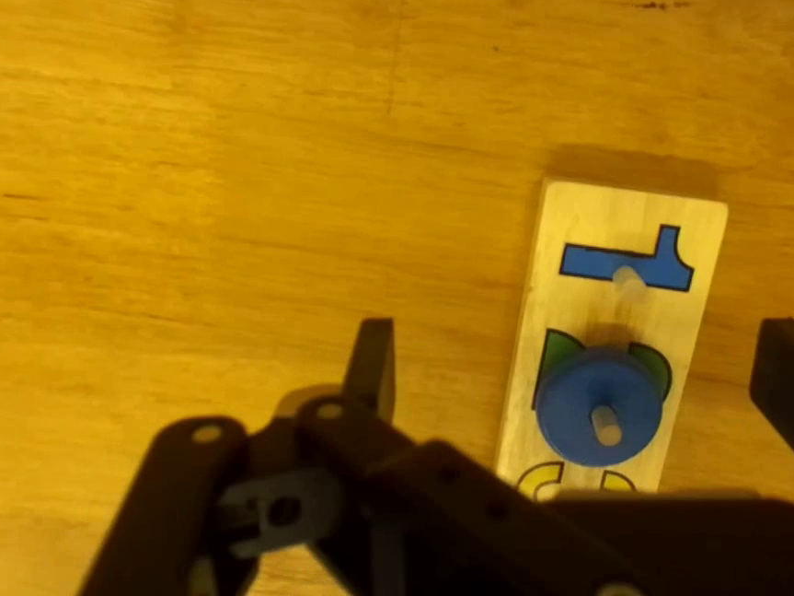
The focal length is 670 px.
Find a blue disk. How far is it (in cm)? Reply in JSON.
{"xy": [572, 417], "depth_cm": 21.2}
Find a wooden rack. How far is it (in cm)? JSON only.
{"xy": [603, 209], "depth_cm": 20.3}
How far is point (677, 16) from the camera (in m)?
0.192
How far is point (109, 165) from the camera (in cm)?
20.7
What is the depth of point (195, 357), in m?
0.224
